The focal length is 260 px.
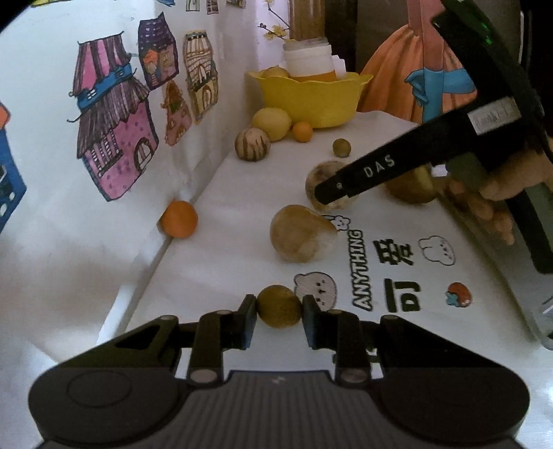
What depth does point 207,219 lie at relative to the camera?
24.9 centimetres

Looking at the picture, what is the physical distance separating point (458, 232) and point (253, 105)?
1.331 feet

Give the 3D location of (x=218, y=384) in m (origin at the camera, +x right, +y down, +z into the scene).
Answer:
(-0.015, 0.037, 0.057)

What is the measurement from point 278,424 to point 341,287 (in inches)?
6.14

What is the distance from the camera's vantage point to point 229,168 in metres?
0.324

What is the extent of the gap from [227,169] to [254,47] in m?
0.282

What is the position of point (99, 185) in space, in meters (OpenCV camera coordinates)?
(-0.112, -0.033, 0.130)

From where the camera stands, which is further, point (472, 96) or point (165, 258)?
point (472, 96)

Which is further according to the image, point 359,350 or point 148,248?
point 148,248

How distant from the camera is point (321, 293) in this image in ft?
0.615

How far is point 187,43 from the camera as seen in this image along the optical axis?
0.610 feet

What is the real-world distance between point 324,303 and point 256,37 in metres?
0.476

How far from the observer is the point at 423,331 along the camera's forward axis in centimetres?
7.9

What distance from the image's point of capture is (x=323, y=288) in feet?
0.626

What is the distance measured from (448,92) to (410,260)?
74.4cm

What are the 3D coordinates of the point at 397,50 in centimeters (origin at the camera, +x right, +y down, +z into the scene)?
(35.1, -55.4, 53.6)

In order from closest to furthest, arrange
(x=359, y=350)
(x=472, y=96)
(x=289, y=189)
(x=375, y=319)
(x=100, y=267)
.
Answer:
(x=359, y=350), (x=100, y=267), (x=375, y=319), (x=289, y=189), (x=472, y=96)

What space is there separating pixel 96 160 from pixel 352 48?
2.449 feet

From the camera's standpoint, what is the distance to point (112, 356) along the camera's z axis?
2.37 inches

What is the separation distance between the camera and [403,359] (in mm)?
63

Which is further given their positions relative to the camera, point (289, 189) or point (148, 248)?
point (289, 189)

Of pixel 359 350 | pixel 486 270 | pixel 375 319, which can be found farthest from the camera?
pixel 486 270

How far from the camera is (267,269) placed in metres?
0.205
